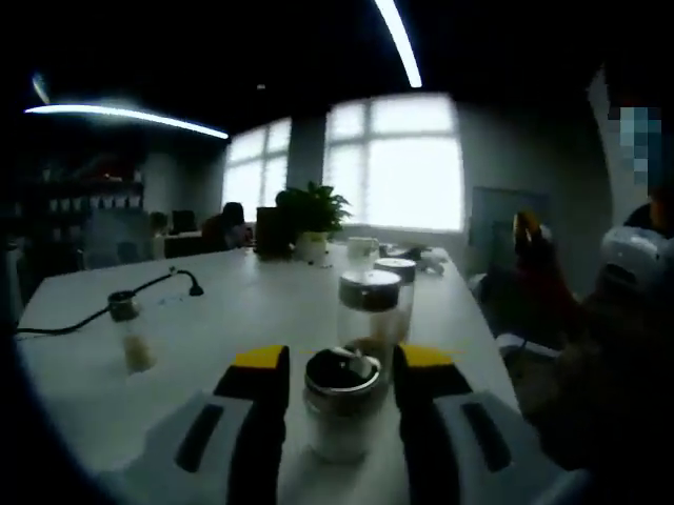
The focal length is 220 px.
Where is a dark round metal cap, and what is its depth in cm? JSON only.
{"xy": [373, 289], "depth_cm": 17.7}
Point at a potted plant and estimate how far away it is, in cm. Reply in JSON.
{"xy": [312, 210], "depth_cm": 101.4}
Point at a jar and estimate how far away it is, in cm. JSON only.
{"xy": [403, 267], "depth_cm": 25.5}
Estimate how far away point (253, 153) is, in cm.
353.0
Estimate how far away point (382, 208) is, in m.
2.573
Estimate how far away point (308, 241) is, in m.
0.942
